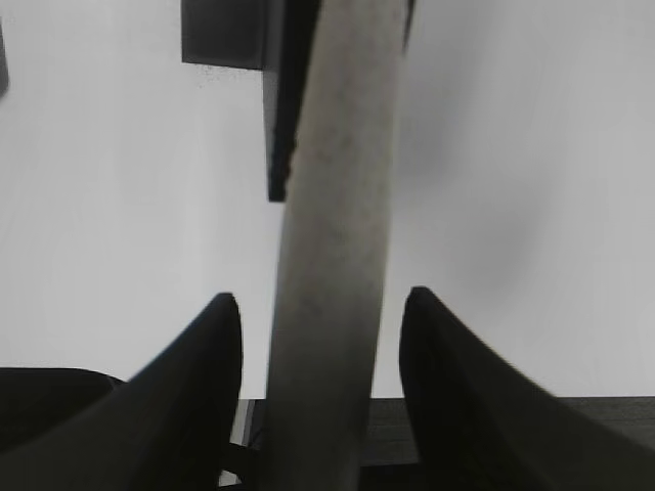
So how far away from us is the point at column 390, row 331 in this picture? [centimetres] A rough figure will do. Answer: About 28cm.
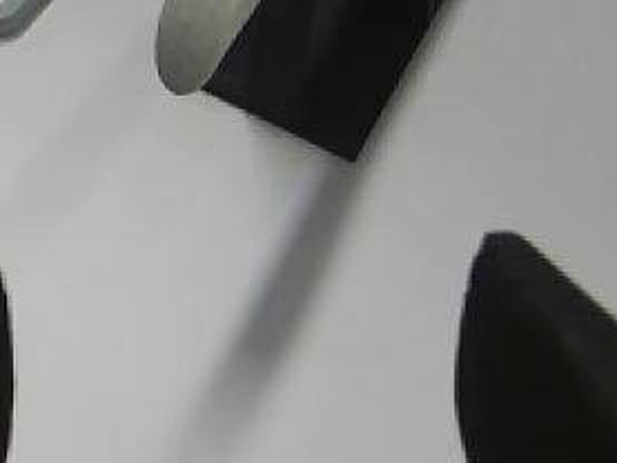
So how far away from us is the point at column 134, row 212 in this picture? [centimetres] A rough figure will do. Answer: About 39cm.
